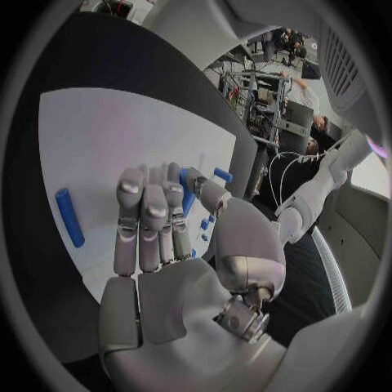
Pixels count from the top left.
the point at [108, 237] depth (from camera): 11.6 cm.
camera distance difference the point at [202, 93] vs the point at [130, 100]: 6.9 cm.
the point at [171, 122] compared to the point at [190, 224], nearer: The point at [171, 122].
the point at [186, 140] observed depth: 16.5 cm.
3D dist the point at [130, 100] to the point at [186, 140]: 9.7 cm.
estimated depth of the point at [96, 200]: 9.3 cm.
